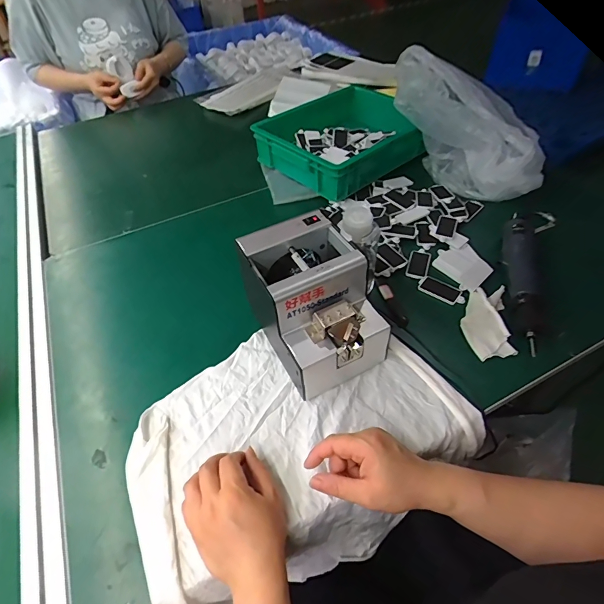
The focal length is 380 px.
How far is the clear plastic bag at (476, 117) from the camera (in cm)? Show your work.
Edge pixels: (395, 65), (541, 185)
Actual size ≈ 35.4 cm
Apparent size = √((541 − 395)² + (185 − 65)²) = 189 px
Distance from the camera = focal length × actual size / apparent size = 380 × 35.4 / 189 = 71.2 cm
